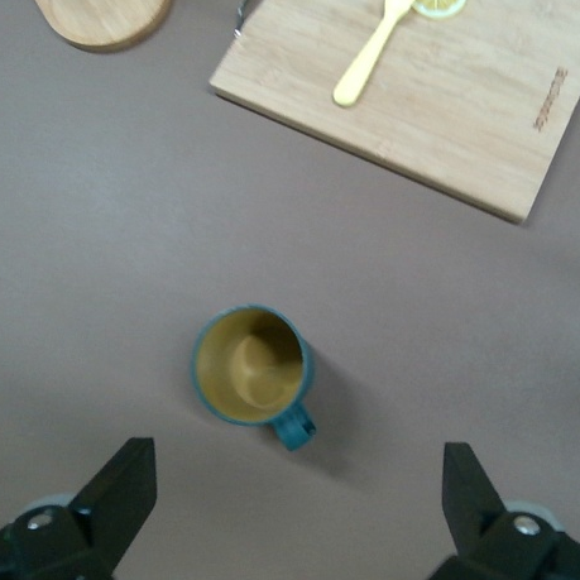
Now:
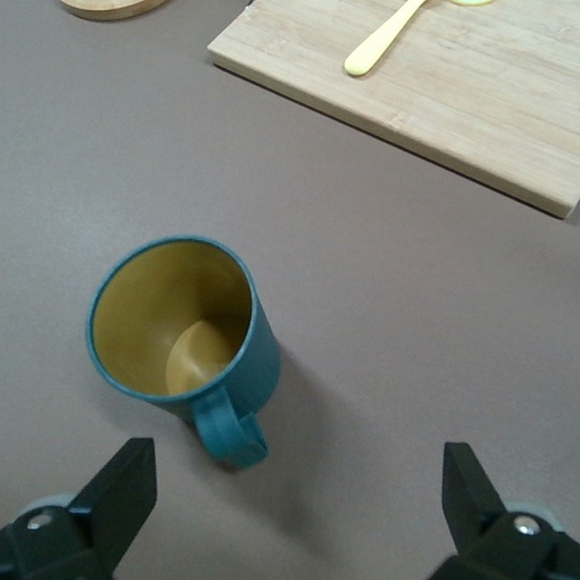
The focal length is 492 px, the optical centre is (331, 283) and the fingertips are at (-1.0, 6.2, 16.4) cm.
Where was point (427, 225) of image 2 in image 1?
[414, 238]
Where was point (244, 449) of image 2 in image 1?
[305, 439]
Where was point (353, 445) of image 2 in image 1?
[373, 415]
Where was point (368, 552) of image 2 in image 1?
[392, 485]
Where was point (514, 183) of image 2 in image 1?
[480, 200]
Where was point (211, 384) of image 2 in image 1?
[284, 411]
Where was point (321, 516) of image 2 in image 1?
[357, 464]
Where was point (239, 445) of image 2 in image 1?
[303, 438]
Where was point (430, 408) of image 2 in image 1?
[427, 383]
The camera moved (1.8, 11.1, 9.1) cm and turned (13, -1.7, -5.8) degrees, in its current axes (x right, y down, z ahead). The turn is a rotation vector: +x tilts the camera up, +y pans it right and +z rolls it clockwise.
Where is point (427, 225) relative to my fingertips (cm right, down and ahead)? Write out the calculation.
In image 1: (414, 238)
Lens distortion: small
Corrected for the turn = (414, 238) rotated by (-13, 1.7, 5.8) degrees = (428, 360)
Parallax in y = 360 - 225 = 135 px
Pixels from centre = 360 - 283 = 77 px
Depth = (focal length * move down - pixels from centre * move ahead) / parallax = (492 * 11.1 - 77 * 9.1) / 135 = (5461.2 - 700.7) / 135 = 4760.5 / 135 = 35.3 cm
Right of the camera = (x - centre x) * depth / focal length = (427 - 331) * 35.3 / 492 = 6.9 cm
Down from the camera = (y - centre y) * depth / focal length = (225 - 283) * 35.3 / 492 = -4.2 cm
Offset = (right, down, depth) - fingertips = (6.9, -4.2, 35.3) - (-1.0, 6.2, 16.4) = (7.9, -10.4, 18.9) cm
If I closed now, would that point be between the fingertips? no
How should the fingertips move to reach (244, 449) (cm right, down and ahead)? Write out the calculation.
In image 1: (305, 439)
Lens distortion: small
Corrected for the turn = (305, 439) rotated by (-13, 1.7, 5.8) degrees = (294, 570)
Parallax in y = 570 - 449 = 121 px
Pixels from centre = 570 - 283 = 287 px
Depth = (focal length * move down - pixels from centre * move ahead) / parallax = (492 * 11.1 - 287 * 9.1) / 121 = (5461.2 - 2611.7) / 121 = 2849.5 / 121 = 23.5 cm
Right of the camera = (x - centre x) * depth / focal length = (244 - 331) * 23.5 / 492 = -4.2 cm
Down from the camera = (y - centre y) * depth / focal length = (449 - 283) * 23.5 / 492 = 7.9 cm
Offset = (right, down, depth) - fingertips = (-4.2, 7.9, 23.5) - (-1.0, 6.2, 16.4) = (-3.2, 1.7, 7.1) cm
If I closed now, would that point be between the fingertips? no
